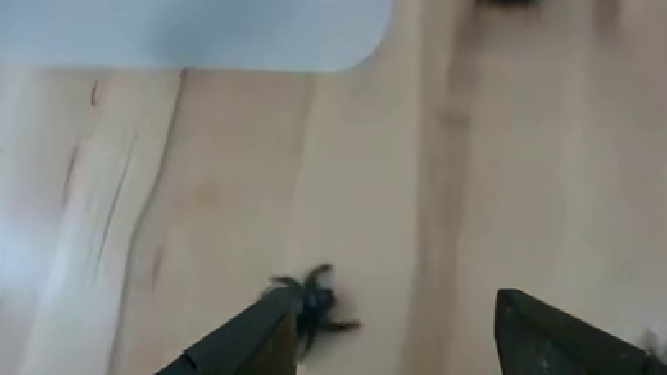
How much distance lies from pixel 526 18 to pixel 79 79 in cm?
17.2

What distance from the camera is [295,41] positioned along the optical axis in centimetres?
17.3

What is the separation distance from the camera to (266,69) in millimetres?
196

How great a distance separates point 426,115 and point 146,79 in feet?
0.363

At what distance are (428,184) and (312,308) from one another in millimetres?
53

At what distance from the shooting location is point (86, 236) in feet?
0.635

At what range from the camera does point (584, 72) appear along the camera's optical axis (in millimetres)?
163

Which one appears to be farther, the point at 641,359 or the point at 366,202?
the point at 366,202

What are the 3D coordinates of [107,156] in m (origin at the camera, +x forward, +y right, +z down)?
(0.203, -0.085, -0.011)

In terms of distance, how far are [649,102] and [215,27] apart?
134 millimetres

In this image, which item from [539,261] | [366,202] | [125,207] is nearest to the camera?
[539,261]

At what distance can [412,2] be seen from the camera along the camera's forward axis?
0.622 ft

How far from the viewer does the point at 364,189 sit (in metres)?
0.170

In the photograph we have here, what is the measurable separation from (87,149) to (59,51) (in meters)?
0.039

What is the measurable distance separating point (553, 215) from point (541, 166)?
16 millimetres

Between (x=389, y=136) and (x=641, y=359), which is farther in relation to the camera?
(x=389, y=136)

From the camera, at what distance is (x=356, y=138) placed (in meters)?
0.177

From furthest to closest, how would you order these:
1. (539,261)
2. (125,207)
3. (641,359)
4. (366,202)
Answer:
1. (125,207)
2. (366,202)
3. (539,261)
4. (641,359)

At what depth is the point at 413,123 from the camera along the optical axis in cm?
17.3

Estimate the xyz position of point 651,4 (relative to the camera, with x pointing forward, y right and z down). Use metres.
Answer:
(0.165, 0.099, -0.057)

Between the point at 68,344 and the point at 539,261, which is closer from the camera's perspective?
the point at 539,261

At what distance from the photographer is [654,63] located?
0.158m

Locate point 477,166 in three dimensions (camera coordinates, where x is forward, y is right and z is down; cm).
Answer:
(16.2, 4.4, -0.6)
